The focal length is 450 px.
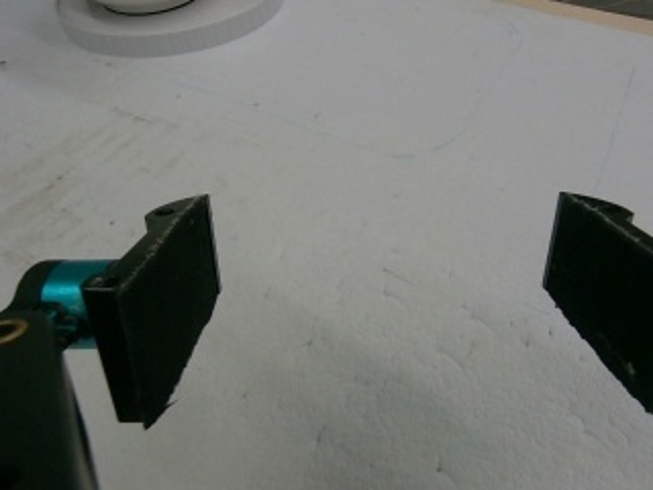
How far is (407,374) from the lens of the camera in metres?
0.15

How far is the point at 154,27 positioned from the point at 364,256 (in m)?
0.23

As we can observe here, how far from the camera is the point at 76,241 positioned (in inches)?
7.72

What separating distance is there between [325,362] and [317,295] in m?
0.03

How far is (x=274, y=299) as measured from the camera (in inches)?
6.73

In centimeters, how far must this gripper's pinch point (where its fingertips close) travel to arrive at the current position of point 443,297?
6.4

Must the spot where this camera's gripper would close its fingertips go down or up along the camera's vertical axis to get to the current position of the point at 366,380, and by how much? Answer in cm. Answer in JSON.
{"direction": "down", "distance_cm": 3.9}

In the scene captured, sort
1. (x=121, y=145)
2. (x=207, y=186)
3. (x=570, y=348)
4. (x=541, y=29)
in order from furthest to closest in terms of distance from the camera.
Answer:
(x=541, y=29) > (x=121, y=145) > (x=207, y=186) > (x=570, y=348)

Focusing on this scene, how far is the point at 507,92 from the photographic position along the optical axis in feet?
0.82

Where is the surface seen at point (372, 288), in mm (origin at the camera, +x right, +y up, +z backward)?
(18, -17, -171)

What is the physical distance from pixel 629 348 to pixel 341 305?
3.99 inches

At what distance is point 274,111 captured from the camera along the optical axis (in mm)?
251

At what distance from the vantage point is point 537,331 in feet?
0.51

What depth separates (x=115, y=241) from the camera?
0.20 m

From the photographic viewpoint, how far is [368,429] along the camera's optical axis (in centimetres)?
13.8

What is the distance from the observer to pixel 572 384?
142 mm

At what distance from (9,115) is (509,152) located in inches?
11.02

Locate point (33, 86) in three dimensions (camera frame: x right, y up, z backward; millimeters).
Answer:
(-182, 99, -283)

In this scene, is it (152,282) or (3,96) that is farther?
(3,96)

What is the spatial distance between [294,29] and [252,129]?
118mm

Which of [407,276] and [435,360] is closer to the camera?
[435,360]

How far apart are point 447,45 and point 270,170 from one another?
0.16 meters

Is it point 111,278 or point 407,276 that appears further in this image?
point 407,276

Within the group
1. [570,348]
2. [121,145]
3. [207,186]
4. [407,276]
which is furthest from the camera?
[121,145]

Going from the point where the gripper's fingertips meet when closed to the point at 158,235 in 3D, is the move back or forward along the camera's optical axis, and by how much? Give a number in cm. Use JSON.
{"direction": "back", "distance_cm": 2.3}

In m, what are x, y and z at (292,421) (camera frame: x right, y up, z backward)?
(-0.010, -0.056, -0.141)

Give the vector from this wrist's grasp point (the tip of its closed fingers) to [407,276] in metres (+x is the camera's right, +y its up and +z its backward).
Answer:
(0.018, -0.006, -0.062)
